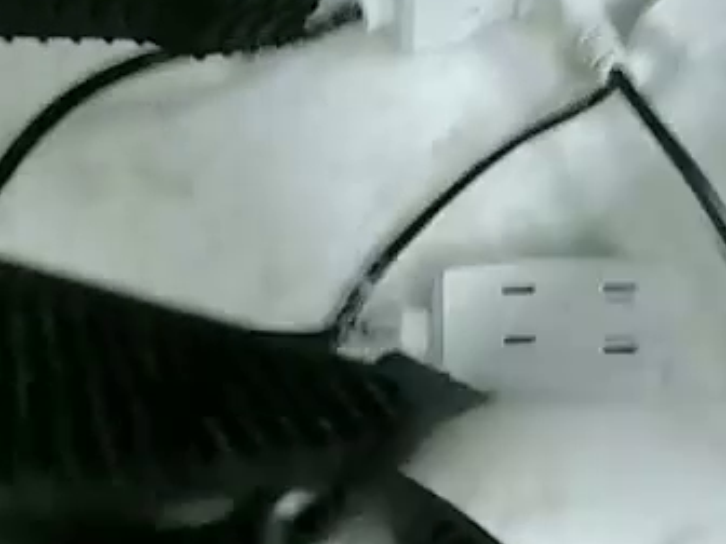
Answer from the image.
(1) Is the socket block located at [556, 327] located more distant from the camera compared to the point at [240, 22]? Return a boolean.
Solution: true
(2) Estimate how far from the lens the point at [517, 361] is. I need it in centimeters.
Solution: 22.9 centimeters
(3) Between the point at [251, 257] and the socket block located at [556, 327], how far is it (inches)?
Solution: 3.0 inches
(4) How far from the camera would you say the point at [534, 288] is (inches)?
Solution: 9.3 inches
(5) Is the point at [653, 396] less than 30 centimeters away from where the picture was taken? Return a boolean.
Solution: true
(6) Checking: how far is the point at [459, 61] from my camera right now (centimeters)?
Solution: 26.2 centimeters
